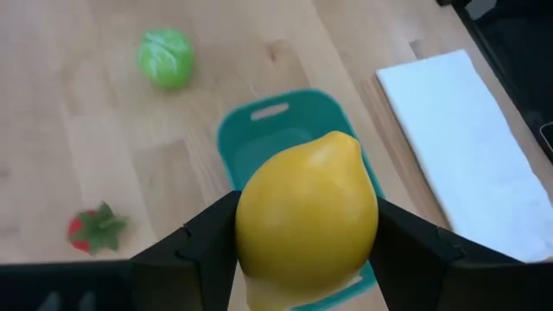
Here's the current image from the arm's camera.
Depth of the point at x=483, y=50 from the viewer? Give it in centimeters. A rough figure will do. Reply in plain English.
Along the camera's viewing axis, the point at x=483, y=50 is 34 centimeters out.
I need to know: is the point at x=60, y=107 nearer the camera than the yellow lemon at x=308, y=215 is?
no
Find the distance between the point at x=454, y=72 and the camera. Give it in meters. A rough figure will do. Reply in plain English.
The point at x=454, y=72 appears at a camera distance of 0.32 meters.
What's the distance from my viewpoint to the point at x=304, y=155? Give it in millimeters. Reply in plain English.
The range from the camera to the point at x=304, y=155 is 71 millimeters.
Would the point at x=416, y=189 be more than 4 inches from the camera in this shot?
yes
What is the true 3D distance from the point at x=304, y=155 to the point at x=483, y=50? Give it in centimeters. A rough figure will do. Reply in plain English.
Taking depth into account, the point at x=304, y=155 and the point at x=483, y=50 are 39 centimeters apart.
